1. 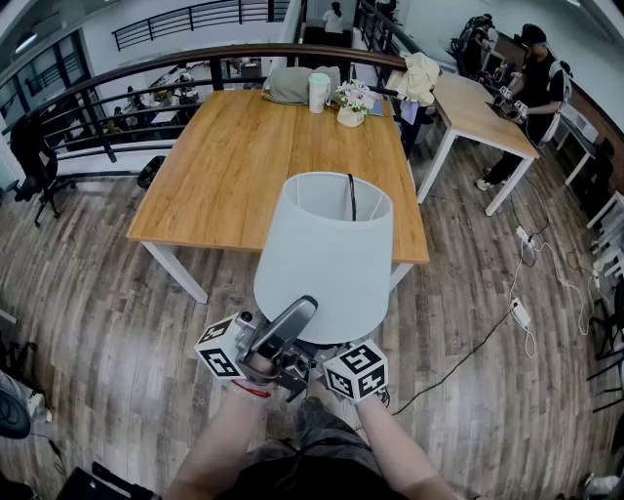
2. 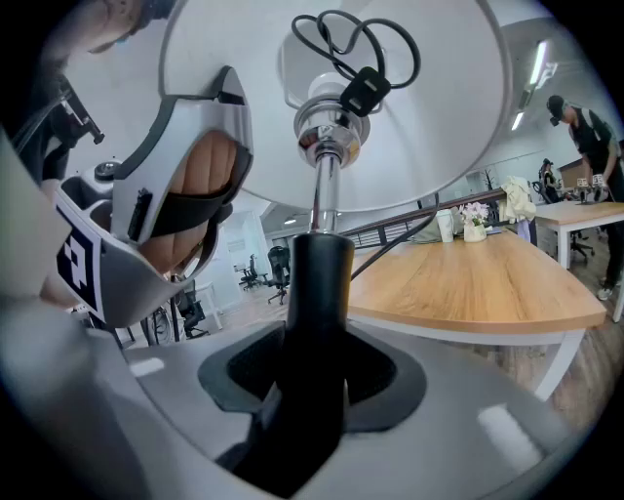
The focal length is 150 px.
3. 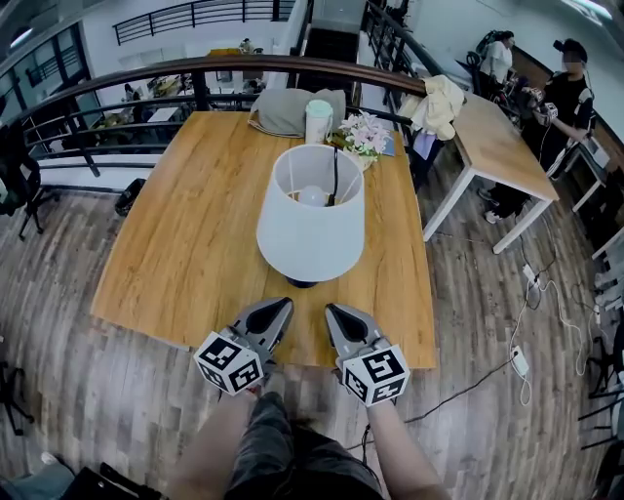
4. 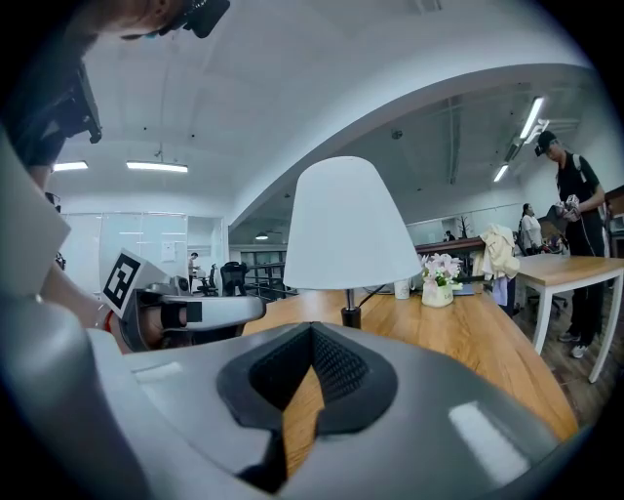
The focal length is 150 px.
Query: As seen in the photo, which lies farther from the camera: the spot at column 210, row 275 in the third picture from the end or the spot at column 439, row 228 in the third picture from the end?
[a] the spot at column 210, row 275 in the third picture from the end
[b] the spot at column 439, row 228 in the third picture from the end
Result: a
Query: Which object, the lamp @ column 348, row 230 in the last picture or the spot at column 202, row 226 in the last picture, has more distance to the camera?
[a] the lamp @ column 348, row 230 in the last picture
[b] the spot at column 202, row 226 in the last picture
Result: b
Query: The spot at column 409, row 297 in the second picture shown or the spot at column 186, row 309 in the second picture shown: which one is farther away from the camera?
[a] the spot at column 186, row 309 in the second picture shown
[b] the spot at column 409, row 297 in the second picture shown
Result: a
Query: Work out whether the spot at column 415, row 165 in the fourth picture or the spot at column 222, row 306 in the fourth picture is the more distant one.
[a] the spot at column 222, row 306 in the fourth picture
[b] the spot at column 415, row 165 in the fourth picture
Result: b
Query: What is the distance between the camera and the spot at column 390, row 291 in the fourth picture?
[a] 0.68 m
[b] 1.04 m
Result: a
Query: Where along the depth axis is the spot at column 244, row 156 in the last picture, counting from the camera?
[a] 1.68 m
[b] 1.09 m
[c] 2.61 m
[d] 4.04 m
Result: c
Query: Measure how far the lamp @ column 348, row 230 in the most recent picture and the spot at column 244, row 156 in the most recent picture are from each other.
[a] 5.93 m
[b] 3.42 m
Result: b
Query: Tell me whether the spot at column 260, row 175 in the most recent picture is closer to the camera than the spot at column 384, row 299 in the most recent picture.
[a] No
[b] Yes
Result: a
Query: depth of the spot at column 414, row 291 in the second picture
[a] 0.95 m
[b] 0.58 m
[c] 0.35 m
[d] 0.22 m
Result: c
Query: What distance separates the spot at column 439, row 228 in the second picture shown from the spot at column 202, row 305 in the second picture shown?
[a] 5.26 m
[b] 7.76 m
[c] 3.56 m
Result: c
